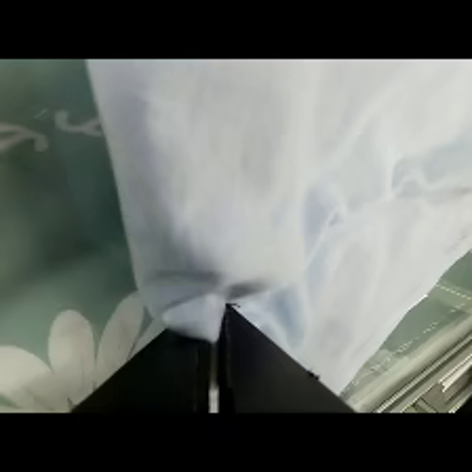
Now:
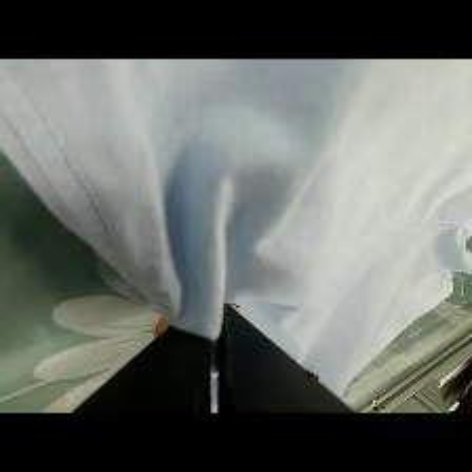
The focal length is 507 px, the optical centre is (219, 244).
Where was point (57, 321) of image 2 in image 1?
out of view
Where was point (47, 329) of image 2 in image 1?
out of view
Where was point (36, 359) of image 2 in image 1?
out of view
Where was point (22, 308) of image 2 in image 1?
out of view
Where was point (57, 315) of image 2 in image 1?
out of view
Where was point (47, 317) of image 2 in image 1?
out of view
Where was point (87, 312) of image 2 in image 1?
out of view
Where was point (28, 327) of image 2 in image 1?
out of view
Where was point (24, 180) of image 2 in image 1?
out of view
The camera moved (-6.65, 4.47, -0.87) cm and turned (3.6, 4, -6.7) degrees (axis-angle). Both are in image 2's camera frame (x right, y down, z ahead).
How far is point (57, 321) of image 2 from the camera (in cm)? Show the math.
In image 1: out of view, so can't triangulate
Estimated depth ~ 14.5 cm
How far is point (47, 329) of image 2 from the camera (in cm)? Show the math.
In image 1: out of view, so can't triangulate
Estimated depth ~ 14.5 cm
